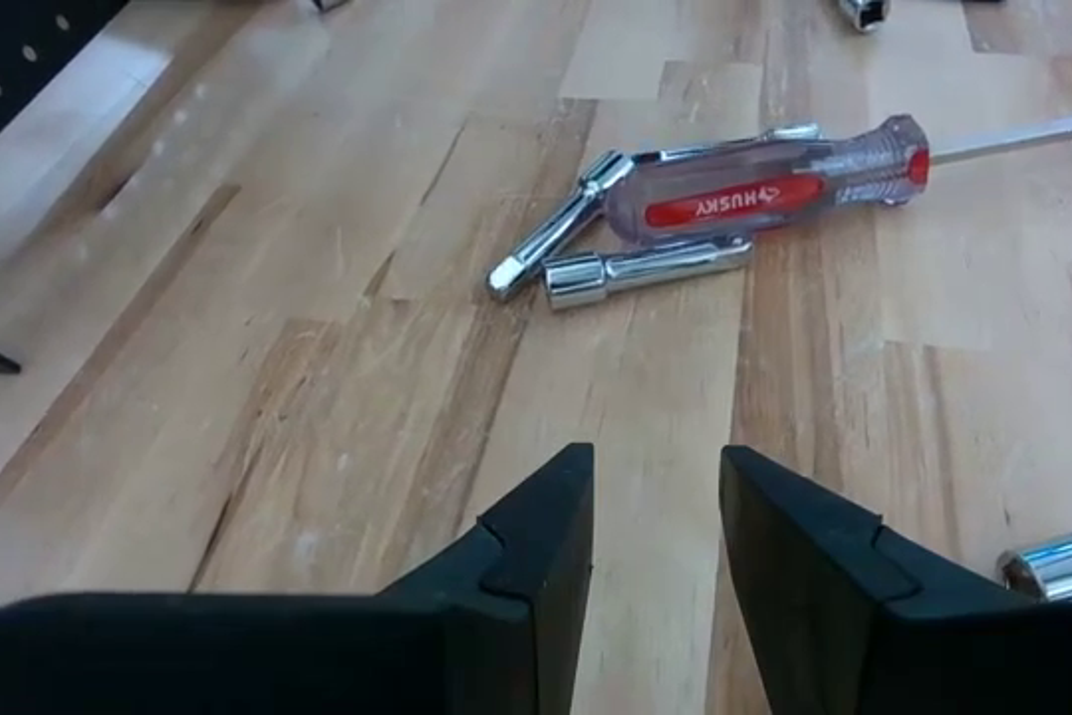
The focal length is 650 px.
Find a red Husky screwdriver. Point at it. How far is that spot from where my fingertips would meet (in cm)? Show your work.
Where the fingertips would meet: pixel (657, 476), depth ~ 11.0 cm
Red Husky screwdriver: pixel (747, 187), depth ~ 21.0 cm
Forward = object depth - fingertip depth = 21.0 - 11.0 = 10.0 cm
Right of the fingertips ~ 3.9 cm
Down from the fingertips ~ -7.7 cm
Distance = sqrt(forward**2 + right**2 + down**2) = sqrt(10.0**2 + 3.9**2 + (-7.7)**2) = 13.2 cm
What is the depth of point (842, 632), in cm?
6.3
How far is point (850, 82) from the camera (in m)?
0.27
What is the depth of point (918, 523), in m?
0.17
